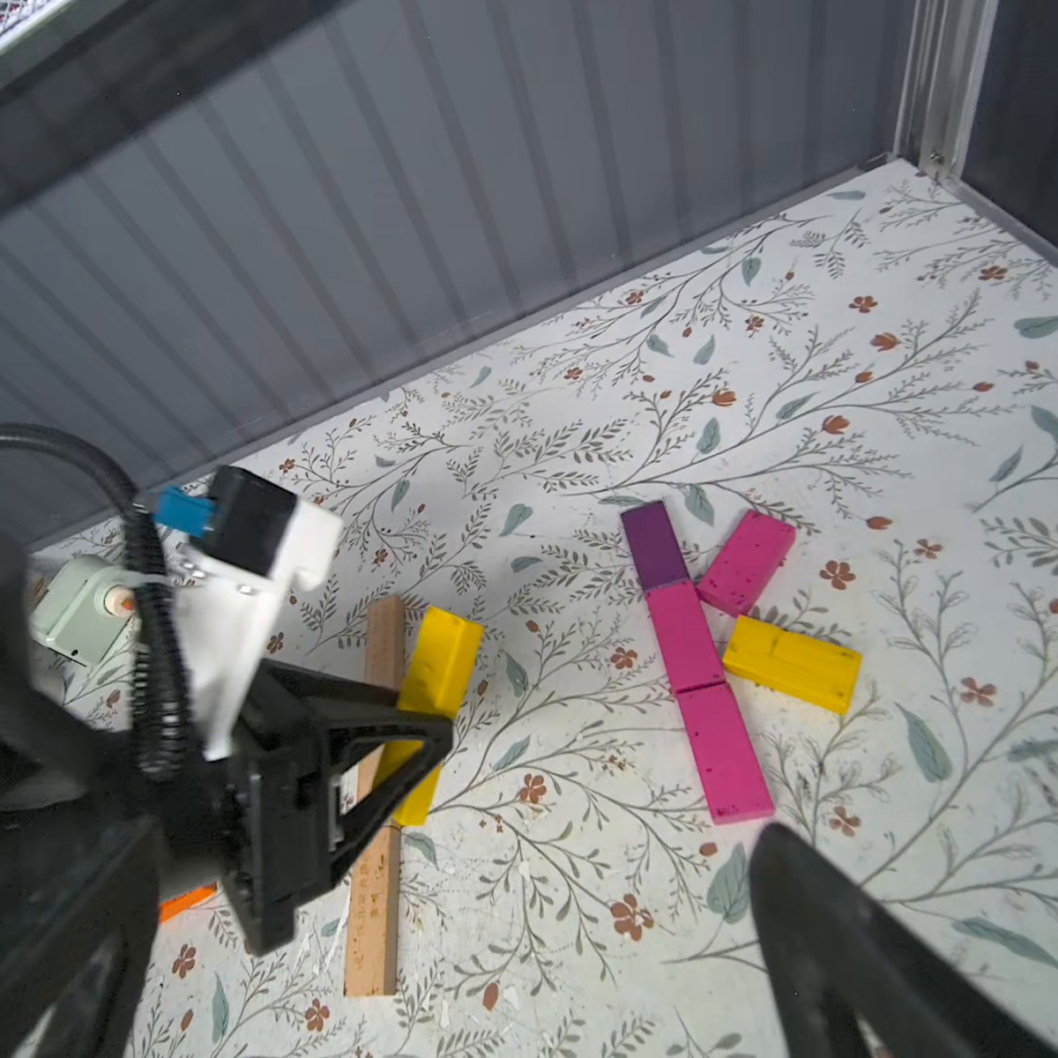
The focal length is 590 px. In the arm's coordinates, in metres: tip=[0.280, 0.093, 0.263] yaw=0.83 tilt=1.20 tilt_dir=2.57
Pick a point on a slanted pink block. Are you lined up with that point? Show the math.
Slanted pink block: pixel (752, 556)
Where the gripper would land if lowered vertically: (681, 991)
Offset right in the image ≈ 0.087 m
Offset up in the image ≈ 0.194 m
Image right, in the arm's axes = (cos(yaw), sin(yaw)) = (cos(0.83), sin(0.83)) = (0.675, 0.738)
Image up, in the arm's axes = (-sin(yaw), cos(yaw)) = (-0.738, 0.675)
Move = offset right × image right + offset up × image up = 0.087 × (0.675, 0.738) + 0.194 × (-0.738, 0.675) = (-0.084, 0.195) m
Goal = tip + move = (0.280, 0.093) + (-0.084, 0.195) = (0.196, 0.288) m
Distance to move = √((-0.084)² + 0.195²) = 0.212 m
Lined up (within 0.02 m)? 0.212 ≥ 0.02, so no
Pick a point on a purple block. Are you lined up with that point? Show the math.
Purple block: pixel (652, 541)
Where the gripper would land if lowered vertically: (681, 991)
Offset right in the image ≈ 0.033 m (as if seen from straight overhead; perspective puts the point's pixel left of the landing spot)
Offset up in the image ≈ 0.220 m
Image right, in the arm's axes = (cos(yaw), sin(yaw)) = (cos(0.83), sin(0.83)) = (0.675, 0.738)
Image up, in the arm's axes = (-sin(yaw), cos(yaw)) = (-0.738, 0.675)
Move = offset right × image right + offset up × image up = 0.033 × (0.675, 0.738) + 0.220 × (-0.738, 0.675) = (-0.140, 0.173) m
Goal = tip + move = (0.280, 0.093) + (-0.140, 0.173) = (0.140, 0.266) m
Distance to move = √((-0.140)² + 0.173²) = 0.223 m
Lined up (within 0.02 m)? 0.223 ≥ 0.02, so no
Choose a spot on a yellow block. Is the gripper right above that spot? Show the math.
Yellow block: pixel (776, 659)
Where the gripper would land if lowered vertically: (681, 991)
Offset right in the image ≈ 0.081 m
Offset up in the image ≈ 0.132 m
Image right, in the arm's axes = (cos(yaw), sin(yaw)) = (cos(0.83), sin(0.83)) = (0.675, 0.738)
Image up, in the arm's axes = (-sin(yaw), cos(yaw)) = (-0.738, 0.675)
Move = offset right × image right + offset up × image up = 0.081 × (0.675, 0.738) + 0.132 × (-0.738, 0.675) = (-0.043, 0.149) m
Goal = tip + move = (0.280, 0.093) + (-0.043, 0.149) = (0.237, 0.242) m
Distance to move = √((-0.043)² + 0.149²) = 0.155 m
Lined up (within 0.02 m)? 0.155 ≥ 0.02, so no
